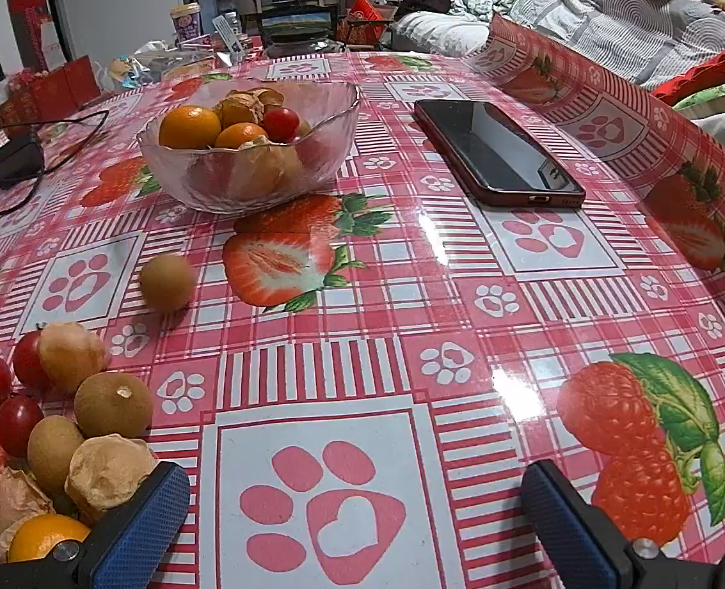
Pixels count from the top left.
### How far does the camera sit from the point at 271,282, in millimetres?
164 mm.

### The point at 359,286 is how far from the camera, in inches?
6.4 in.

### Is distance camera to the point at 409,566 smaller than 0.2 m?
Yes.

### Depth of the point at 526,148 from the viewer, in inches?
9.7 in.

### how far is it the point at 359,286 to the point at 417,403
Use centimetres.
5.7 cm.

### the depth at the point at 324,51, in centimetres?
67.9 cm.

